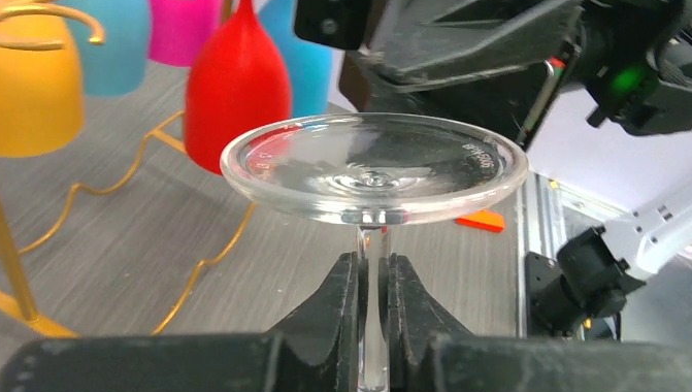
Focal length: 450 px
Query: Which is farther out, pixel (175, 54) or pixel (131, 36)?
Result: pixel (175, 54)
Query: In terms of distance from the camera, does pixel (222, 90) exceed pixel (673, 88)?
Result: Yes.
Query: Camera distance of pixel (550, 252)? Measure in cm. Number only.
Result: 66.5
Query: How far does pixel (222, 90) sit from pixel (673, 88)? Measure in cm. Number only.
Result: 27.6
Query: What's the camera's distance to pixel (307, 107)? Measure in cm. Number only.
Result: 41.1
